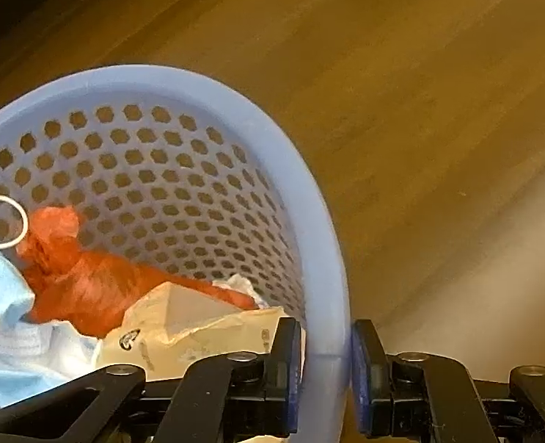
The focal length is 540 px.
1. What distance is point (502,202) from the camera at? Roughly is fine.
approx. 34 cm
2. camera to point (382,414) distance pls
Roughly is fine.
approx. 10 cm
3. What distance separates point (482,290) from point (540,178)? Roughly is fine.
approx. 9 cm
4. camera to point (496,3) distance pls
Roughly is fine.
approx. 41 cm
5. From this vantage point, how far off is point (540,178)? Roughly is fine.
approx. 34 cm
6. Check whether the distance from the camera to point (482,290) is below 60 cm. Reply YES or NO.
YES
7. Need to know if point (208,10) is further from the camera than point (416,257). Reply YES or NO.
YES
